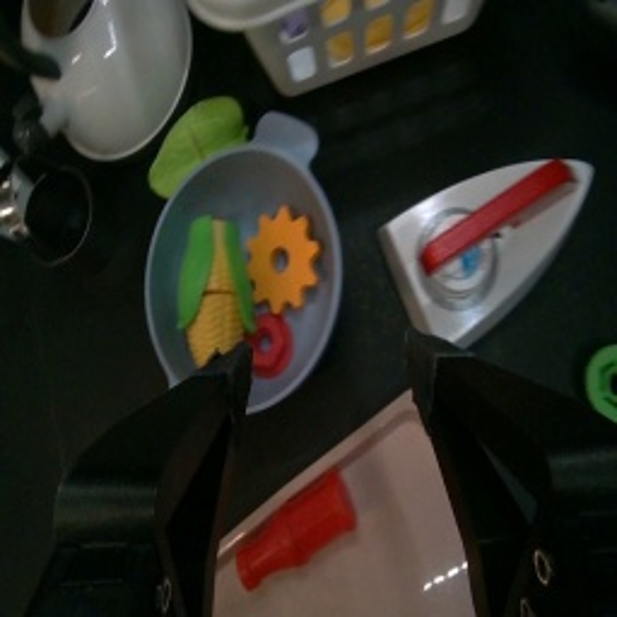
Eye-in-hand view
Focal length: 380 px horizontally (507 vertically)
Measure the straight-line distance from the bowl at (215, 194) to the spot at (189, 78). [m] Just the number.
0.09
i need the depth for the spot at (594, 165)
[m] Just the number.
0.23
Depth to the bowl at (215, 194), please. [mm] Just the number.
237
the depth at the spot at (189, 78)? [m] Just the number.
0.28
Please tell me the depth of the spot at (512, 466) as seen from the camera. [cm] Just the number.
8
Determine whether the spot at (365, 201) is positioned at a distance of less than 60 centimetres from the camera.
yes
